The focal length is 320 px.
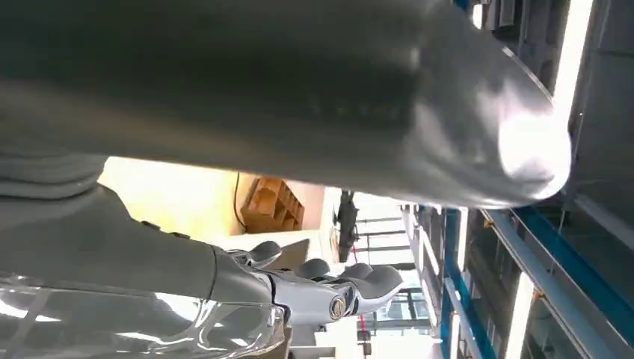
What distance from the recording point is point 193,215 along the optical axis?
655 mm

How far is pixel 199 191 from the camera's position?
26.97 inches

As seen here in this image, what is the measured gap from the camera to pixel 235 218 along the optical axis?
2.954ft

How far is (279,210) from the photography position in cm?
101.4

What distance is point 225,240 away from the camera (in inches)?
32.41

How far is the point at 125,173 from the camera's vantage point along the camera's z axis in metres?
0.458

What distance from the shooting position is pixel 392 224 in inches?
194.36

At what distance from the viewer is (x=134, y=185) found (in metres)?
0.477
